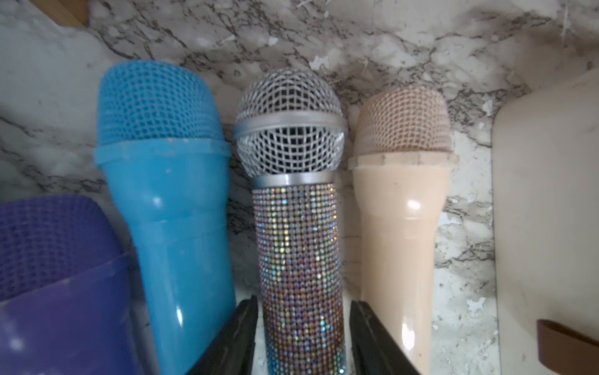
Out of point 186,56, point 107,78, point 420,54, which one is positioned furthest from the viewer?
point 420,54

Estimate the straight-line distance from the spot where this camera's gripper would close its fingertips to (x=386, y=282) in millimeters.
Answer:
40

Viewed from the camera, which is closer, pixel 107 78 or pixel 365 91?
pixel 107 78

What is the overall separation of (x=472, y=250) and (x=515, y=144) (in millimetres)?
69

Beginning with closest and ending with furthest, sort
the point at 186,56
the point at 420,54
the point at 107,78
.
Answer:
the point at 107,78, the point at 186,56, the point at 420,54

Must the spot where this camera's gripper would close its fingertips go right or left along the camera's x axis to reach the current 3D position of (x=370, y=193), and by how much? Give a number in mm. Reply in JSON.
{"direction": "right", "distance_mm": 31}

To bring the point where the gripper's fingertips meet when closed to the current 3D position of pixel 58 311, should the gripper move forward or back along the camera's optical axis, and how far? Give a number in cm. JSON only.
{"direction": "back", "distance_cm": 2.5}

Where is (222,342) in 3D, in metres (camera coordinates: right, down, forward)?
(-0.026, 0.046, 0.068)

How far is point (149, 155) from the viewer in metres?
0.072

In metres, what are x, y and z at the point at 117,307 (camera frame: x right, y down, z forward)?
(-0.077, 0.045, 0.087)

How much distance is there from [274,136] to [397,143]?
0.051 meters

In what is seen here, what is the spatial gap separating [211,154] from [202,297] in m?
0.055

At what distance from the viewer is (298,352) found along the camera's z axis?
0.084 m

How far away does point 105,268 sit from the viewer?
8.2 centimetres

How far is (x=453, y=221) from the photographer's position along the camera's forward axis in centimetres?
14.1

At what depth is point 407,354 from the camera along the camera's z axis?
97 millimetres

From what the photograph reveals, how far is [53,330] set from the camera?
70mm

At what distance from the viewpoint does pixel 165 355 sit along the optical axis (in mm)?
84

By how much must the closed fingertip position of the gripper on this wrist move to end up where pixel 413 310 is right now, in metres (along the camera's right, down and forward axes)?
(0.052, 0.002, 0.003)

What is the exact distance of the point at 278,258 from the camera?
85 millimetres

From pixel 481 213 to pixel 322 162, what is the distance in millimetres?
132

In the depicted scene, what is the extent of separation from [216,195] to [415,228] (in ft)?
0.290

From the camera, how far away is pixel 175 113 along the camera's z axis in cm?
7.7

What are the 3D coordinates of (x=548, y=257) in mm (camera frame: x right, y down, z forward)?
(141, 36, 120)

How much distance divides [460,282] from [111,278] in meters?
0.194

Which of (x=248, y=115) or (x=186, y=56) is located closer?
(x=248, y=115)

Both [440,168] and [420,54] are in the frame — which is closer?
[440,168]
